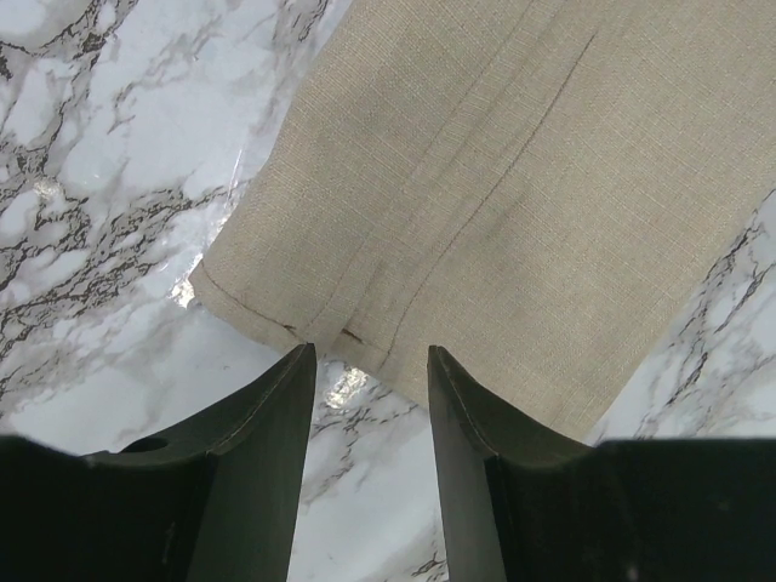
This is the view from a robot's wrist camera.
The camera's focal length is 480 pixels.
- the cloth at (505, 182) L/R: right
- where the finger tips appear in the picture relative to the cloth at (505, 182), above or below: below
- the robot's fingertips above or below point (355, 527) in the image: above
